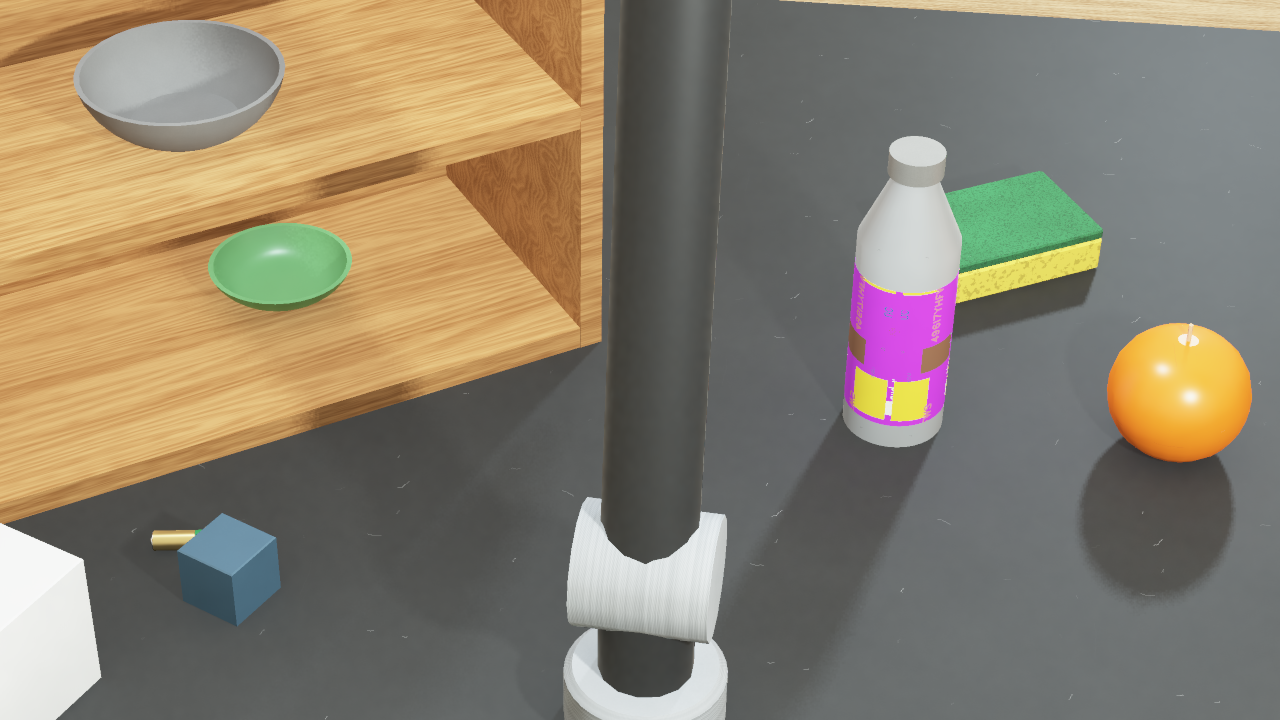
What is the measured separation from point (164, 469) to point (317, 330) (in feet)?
0.449

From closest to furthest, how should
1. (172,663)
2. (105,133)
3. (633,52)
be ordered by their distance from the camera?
(633,52)
(172,663)
(105,133)

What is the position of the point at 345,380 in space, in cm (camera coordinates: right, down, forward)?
(-16.6, 1.2, 142.8)

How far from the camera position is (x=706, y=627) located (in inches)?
45.49

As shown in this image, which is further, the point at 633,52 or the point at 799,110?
the point at 799,110

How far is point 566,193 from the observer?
143.3cm

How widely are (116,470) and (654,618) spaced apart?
0.359 m

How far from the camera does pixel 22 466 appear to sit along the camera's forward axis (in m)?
1.362

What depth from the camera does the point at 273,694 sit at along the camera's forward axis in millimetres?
1246

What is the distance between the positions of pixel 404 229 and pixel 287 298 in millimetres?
102

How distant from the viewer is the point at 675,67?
103.3cm

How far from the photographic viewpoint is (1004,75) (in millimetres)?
1738

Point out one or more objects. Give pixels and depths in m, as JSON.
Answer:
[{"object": "bowl", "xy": [180, 83], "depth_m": 1.382}, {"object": "bottle", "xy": [903, 302], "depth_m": 1.350}]

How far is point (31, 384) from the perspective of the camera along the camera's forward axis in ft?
4.659

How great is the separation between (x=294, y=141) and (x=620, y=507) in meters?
0.327

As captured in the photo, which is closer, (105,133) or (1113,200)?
(105,133)

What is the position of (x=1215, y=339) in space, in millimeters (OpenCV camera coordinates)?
(313, -11, 1378)

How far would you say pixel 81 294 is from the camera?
1.490 metres
